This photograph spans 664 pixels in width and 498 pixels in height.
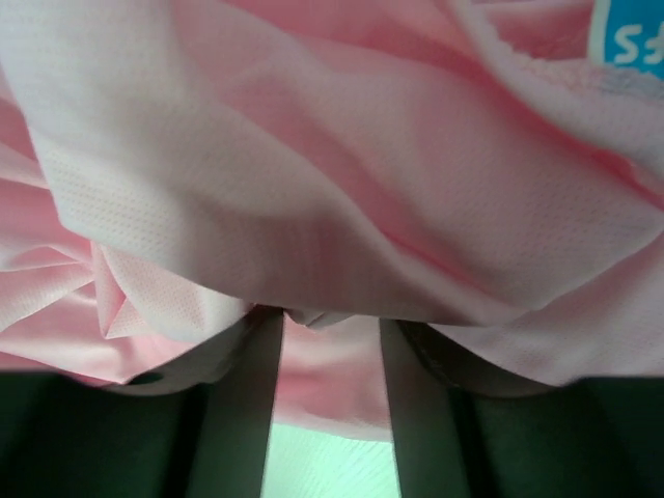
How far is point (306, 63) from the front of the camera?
10.0cm

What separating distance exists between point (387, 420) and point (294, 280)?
9.3 centimetres

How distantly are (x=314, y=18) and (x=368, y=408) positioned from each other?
0.14 meters

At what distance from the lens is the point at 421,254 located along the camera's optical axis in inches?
4.10

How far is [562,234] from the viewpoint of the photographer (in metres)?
0.10

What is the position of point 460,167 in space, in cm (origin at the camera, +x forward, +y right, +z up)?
(9.8, 3.1, 2.1)

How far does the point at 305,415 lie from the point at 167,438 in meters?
0.14

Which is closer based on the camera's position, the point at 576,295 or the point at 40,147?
the point at 40,147

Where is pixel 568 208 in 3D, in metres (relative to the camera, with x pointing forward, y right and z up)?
(0.095, 0.055, 0.011)

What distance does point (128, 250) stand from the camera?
106 mm

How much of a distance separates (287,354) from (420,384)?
11.2 centimetres

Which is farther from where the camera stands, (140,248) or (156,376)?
(140,248)

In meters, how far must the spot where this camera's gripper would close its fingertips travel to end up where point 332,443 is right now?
0.10

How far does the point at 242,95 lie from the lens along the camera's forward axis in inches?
3.87

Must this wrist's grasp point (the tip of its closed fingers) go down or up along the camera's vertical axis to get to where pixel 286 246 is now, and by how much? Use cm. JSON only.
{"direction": "up", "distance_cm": 2.0}

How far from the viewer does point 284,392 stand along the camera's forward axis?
193 mm

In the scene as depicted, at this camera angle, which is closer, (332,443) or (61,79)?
(61,79)

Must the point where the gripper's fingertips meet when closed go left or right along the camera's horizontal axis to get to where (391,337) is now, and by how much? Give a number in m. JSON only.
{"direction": "right", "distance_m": 0.020}

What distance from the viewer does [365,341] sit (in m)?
0.17

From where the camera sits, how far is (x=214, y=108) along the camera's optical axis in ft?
0.30

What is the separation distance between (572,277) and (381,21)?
8.1 centimetres

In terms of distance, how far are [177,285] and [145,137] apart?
56 mm

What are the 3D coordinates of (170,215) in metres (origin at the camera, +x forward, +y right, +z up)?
(0.102, -0.041, 0.010)

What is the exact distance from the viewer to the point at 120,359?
0.880 feet

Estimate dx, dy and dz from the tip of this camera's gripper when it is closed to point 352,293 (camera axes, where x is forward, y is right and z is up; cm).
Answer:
(-4.2, 0.6, 0.7)

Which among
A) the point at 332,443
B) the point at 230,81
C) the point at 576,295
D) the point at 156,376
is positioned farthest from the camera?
the point at 332,443

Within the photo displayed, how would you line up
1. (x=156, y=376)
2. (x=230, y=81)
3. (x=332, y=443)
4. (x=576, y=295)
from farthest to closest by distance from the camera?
(x=332, y=443)
(x=576, y=295)
(x=230, y=81)
(x=156, y=376)
